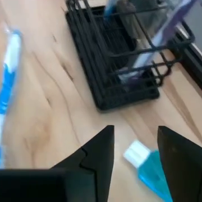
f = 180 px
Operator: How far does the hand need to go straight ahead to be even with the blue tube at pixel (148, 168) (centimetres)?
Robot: 4.7
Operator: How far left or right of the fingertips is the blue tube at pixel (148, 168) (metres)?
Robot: 0.018 to the right
